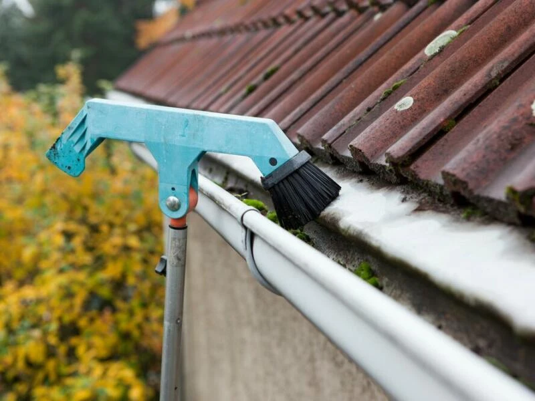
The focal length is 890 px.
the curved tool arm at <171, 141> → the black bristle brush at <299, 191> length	6.3 inches
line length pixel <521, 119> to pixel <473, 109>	3.6 inches
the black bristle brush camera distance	40.0 inches
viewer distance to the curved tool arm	40.9 inches
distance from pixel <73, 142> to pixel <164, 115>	5.5 inches
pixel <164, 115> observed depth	40.6 inches
